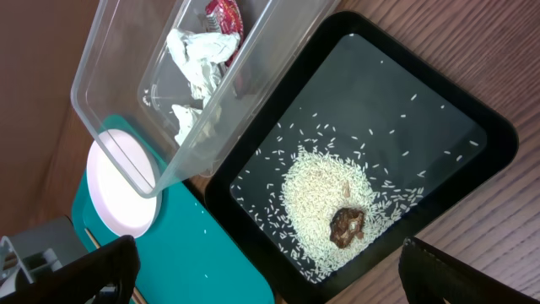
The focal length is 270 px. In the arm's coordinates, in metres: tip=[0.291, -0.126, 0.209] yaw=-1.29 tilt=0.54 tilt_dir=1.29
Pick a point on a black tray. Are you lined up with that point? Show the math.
Black tray: at (481, 126)
Going straight down, the gripper lands at: (363, 157)
Offset right in the image ≈ 0.096 m
Offset up in the image ≈ 0.036 m
Image right, in the arm's axes = (cos(yaw), sin(yaw)) = (cos(-1.29), sin(-1.29)) = (0.277, -0.961)
Image up, in the arm's axes = (-sin(yaw), cos(yaw)) = (0.961, 0.277)
Move = offset right · image right + offset up · image up = 0.096 · (0.277, -0.961) + 0.036 · (0.961, 0.277) = (0.061, -0.082) m
Goal = tip + move = (0.291, -0.126) + (0.061, -0.082) = (0.352, -0.208) m
Length of the move = √(0.061² + (-0.082)²) = 0.102 m
Lined up (within 0.02 m)? 0.102 ≥ 0.02, so no
